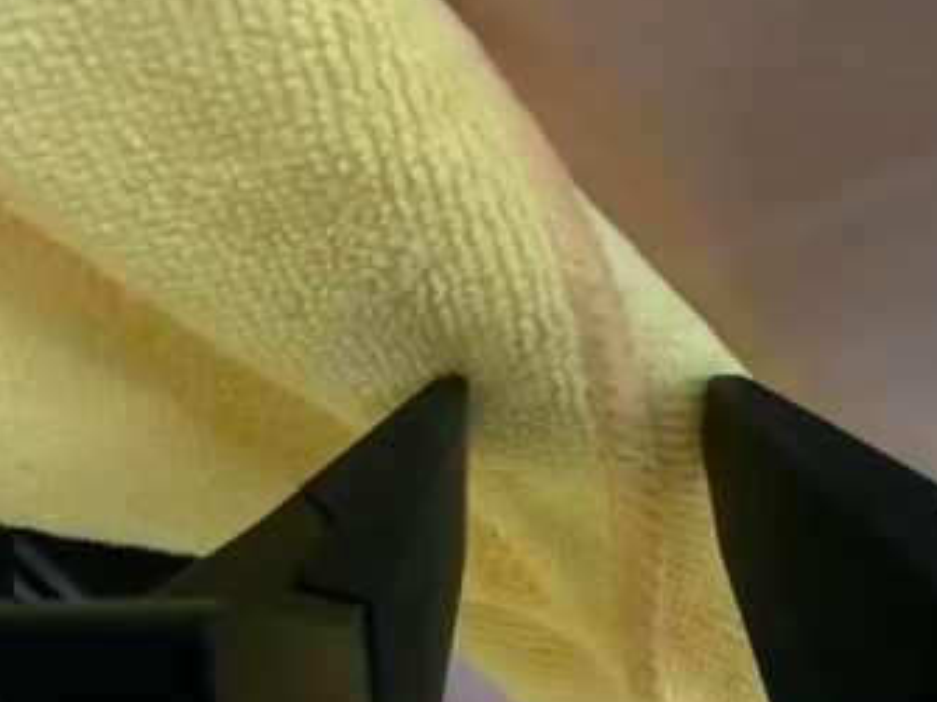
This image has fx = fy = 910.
Sideways, where's the yellow towel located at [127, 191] compared to the fingertips in m? -> 0.052 m left, more or less.
